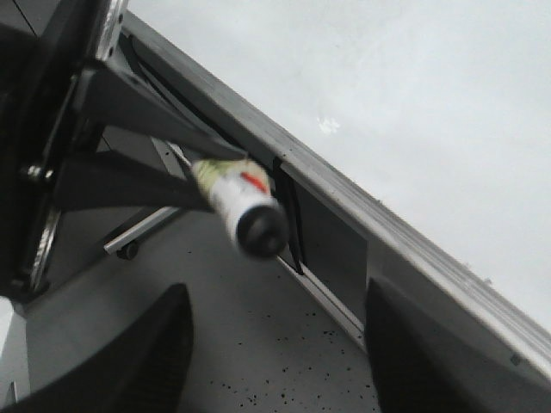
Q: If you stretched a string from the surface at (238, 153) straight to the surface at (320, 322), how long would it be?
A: 984 mm
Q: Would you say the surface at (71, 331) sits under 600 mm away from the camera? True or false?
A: False
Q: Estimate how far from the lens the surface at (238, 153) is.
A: 181 mm
